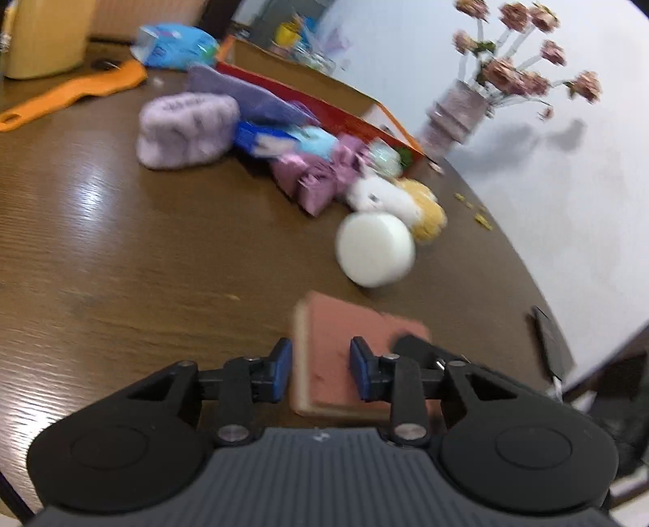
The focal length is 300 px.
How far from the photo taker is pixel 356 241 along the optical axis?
0.825 feet

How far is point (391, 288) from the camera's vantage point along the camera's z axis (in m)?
0.291

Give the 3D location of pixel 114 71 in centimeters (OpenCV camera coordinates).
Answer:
(-29.3, -28.1, 27.9)

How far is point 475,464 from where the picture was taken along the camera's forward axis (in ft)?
0.148

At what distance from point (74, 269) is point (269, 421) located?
148 millimetres

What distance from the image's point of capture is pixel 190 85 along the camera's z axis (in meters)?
0.241

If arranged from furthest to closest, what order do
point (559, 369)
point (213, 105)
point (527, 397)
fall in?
point (559, 369) → point (213, 105) → point (527, 397)

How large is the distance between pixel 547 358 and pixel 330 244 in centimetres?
43.2

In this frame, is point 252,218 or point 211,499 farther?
point 252,218

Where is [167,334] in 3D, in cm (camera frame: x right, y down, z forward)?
(-8.8, 3.6, 15.4)

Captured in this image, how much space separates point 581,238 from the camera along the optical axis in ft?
1.828

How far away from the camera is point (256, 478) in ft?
0.149

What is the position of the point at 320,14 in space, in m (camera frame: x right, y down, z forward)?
(-0.020, -2.506, 2.178)

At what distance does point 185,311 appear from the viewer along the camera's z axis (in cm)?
16.8

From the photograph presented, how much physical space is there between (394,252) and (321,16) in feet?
10.376

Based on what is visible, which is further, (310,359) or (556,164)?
(556,164)

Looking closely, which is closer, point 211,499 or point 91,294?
point 211,499

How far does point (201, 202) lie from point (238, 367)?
0.572 feet

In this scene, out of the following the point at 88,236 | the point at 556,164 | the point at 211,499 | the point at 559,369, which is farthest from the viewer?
the point at 556,164

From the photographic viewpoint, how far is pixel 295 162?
0.273 metres

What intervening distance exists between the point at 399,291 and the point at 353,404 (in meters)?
0.171

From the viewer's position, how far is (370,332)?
178 millimetres

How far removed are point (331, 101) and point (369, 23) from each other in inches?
65.66
